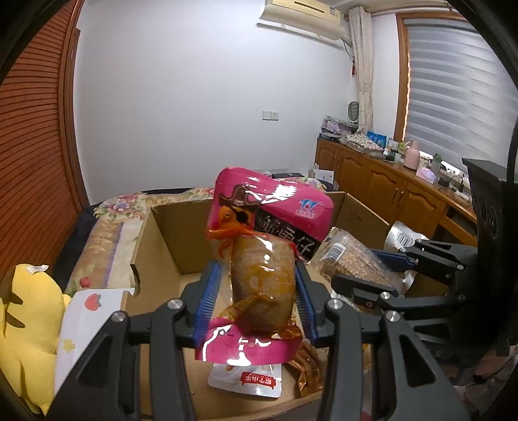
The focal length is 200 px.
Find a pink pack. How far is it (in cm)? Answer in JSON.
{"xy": [251, 200], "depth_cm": 11.0}
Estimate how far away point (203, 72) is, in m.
1.373
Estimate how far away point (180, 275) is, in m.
0.289
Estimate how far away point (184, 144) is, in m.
1.668
